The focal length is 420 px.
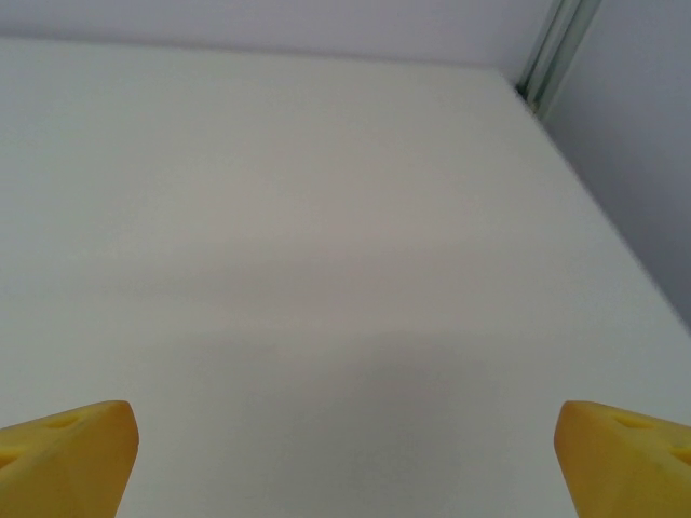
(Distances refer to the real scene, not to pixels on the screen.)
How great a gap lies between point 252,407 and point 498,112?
36.5cm

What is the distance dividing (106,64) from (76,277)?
0.902 feet

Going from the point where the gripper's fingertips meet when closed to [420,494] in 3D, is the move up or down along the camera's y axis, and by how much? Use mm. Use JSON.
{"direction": "down", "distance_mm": 71}

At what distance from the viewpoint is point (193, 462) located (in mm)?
189

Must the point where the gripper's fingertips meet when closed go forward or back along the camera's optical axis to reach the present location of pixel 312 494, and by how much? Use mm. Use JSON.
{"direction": "forward", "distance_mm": 91}

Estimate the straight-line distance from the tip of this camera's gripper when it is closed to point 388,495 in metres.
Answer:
0.119

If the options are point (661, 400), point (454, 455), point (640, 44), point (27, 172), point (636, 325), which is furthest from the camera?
point (640, 44)

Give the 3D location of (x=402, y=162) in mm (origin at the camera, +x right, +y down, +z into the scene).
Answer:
(45, -80, 351)

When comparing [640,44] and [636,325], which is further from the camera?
[640,44]

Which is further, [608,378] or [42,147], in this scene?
[42,147]

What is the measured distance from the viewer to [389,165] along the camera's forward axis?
1.135 ft

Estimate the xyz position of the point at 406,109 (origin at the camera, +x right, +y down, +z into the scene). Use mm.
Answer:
(57, -144, 407)

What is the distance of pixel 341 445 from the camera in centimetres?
20.0

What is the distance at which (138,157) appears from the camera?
1.068 ft

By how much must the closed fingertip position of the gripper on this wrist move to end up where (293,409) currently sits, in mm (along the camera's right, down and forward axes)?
(-28, 39, 115)

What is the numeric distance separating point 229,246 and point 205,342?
7.1 centimetres

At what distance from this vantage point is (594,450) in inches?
3.23

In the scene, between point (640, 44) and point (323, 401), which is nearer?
point (323, 401)

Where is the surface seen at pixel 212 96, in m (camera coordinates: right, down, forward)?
(-0.127, -0.151, 0.392)

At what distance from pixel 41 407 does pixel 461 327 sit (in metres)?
0.221

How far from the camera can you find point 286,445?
198 millimetres

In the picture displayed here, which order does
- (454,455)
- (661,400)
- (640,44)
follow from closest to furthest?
(454,455) → (661,400) → (640,44)

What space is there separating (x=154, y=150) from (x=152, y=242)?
10.1cm

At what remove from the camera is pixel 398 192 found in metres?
0.325

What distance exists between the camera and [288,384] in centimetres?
21.7

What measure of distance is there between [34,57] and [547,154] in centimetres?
50.0

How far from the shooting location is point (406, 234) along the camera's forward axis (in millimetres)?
296
